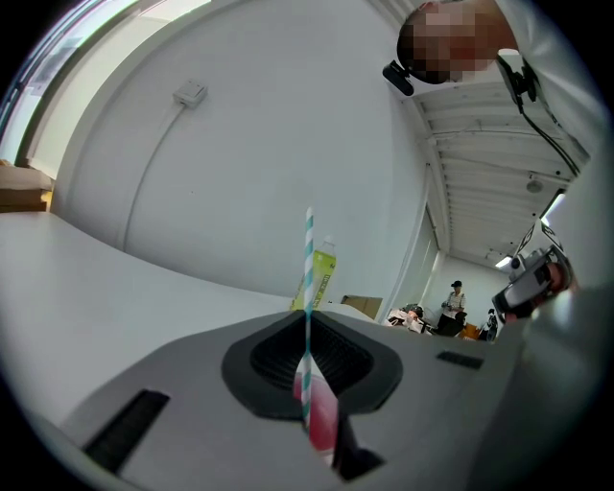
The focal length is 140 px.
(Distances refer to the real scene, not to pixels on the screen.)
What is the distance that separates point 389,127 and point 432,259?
4.83 meters

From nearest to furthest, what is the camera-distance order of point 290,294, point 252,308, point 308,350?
point 308,350
point 252,308
point 290,294

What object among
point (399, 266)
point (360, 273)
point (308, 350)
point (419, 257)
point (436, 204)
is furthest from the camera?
point (419, 257)

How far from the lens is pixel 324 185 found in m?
0.59

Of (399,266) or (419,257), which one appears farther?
(419,257)

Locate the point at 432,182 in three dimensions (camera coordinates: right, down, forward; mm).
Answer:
(1887, -943, 1702)

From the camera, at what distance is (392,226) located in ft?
3.46

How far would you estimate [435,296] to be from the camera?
4340 millimetres

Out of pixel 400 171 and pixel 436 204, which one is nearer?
pixel 400 171

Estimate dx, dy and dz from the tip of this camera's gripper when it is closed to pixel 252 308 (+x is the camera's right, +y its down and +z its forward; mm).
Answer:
(-132, 90, 190)

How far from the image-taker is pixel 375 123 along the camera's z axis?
0.70 m

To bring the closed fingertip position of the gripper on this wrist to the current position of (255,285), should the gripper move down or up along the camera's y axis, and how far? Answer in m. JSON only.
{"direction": "down", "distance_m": 0.100}

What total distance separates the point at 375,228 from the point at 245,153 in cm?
84.1

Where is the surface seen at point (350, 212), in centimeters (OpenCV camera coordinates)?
(22.1, -16.7, 72.3)

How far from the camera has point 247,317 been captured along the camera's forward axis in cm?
25.7

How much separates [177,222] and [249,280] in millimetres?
303

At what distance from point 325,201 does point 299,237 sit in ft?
0.64

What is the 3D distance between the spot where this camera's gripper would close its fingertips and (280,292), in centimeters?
51.6

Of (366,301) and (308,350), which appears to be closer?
(308,350)

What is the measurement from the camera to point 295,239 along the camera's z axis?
0.57 metres

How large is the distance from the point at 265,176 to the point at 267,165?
1.60 inches

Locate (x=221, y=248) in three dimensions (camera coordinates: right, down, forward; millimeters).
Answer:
(-277, 14, 423)

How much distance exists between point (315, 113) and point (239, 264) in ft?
2.20

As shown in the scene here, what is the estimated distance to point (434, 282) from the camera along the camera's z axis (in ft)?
14.80

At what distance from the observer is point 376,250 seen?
0.97 meters

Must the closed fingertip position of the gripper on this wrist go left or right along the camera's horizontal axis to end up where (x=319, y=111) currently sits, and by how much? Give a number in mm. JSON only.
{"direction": "right", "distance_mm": 44}

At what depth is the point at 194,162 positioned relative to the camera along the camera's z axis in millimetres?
320
